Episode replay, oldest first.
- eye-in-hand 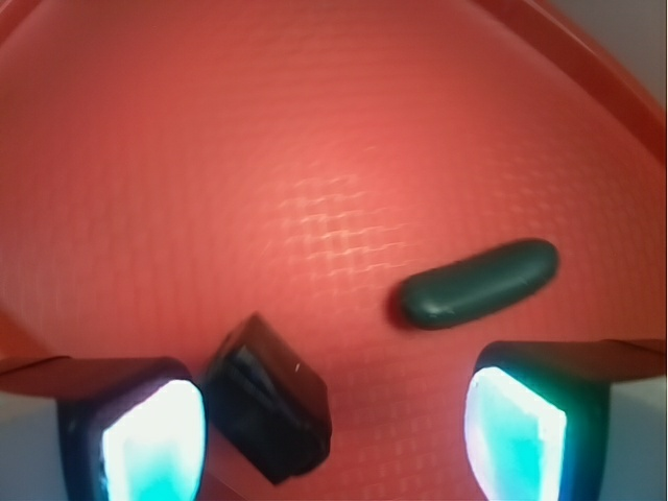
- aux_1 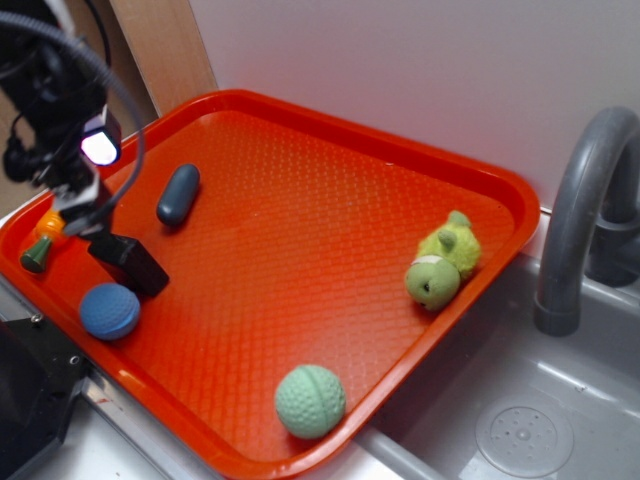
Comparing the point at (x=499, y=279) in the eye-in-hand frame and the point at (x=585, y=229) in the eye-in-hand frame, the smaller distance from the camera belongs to the point at (x=499, y=279) in the eye-in-hand frame.
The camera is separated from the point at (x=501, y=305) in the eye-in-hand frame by 150 millimetres.
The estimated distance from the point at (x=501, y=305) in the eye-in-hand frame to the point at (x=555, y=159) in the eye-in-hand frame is 95 millimetres.
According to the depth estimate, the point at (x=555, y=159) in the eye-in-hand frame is 180 millimetres from the camera.
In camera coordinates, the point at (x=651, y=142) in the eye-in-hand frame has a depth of 187 millimetres.
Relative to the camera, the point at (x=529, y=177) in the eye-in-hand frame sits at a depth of 176 millimetres.
